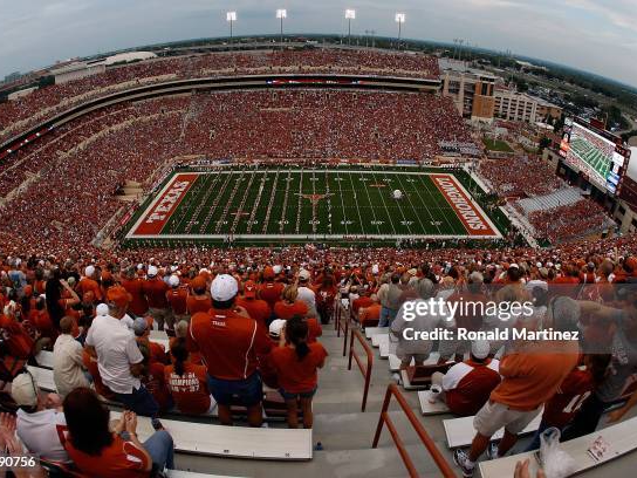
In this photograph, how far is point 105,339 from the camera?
164 inches

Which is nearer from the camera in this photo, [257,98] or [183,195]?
[183,195]

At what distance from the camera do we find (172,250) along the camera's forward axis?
81.9 ft

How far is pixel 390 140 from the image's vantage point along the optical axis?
44.5 m

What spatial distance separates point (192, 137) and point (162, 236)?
62.3 feet

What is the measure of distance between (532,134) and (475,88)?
9.38 meters

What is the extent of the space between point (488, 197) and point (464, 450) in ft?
104

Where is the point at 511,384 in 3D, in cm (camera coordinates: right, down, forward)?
(149, 113, 358)

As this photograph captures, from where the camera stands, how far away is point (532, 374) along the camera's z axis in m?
3.45

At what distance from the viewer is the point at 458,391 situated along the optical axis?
446 cm

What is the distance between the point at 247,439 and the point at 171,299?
410cm

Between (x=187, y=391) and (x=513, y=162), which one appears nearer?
(x=187, y=391)

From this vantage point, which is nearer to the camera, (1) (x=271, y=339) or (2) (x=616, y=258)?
(1) (x=271, y=339)

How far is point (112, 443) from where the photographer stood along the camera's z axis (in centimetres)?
283

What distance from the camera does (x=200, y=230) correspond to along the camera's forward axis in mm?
28766

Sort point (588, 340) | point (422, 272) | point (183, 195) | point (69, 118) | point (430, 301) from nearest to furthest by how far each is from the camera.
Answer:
point (588, 340)
point (430, 301)
point (422, 272)
point (183, 195)
point (69, 118)

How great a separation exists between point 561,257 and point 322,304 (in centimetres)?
1083

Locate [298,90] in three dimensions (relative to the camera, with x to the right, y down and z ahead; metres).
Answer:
(-2.40, -17.34, 54.41)

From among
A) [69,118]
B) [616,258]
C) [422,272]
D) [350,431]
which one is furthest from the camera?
[69,118]

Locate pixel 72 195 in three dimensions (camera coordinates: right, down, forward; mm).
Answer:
(-16740, -2985, 31776)

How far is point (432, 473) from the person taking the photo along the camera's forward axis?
12.9 ft

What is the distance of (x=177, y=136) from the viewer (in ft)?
146

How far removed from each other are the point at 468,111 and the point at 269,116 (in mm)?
31573
